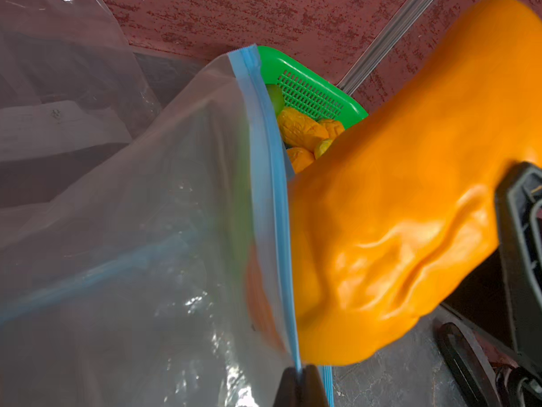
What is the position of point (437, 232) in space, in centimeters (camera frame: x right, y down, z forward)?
(5.5, 0.9, 9.4)

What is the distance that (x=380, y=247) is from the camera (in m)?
0.10

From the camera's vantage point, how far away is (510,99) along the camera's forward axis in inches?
3.50

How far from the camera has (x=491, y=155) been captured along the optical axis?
9.0 cm

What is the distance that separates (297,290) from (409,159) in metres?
0.06

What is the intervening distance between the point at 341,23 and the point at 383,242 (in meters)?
0.65

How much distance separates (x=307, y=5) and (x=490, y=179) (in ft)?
1.84

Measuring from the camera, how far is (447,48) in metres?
0.10

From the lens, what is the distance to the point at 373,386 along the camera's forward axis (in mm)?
400

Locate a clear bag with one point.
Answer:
[106, 271]

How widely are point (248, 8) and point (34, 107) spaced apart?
335 millimetres

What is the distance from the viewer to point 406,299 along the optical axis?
0.10m

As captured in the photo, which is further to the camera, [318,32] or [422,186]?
[318,32]

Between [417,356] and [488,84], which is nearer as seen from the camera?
[488,84]

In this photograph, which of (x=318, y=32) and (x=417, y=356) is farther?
(x=318, y=32)

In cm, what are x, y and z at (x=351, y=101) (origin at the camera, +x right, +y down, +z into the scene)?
(15.2, -17.7, 55.2)

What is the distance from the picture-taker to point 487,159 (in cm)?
9.0

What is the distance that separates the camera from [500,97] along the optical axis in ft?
0.29
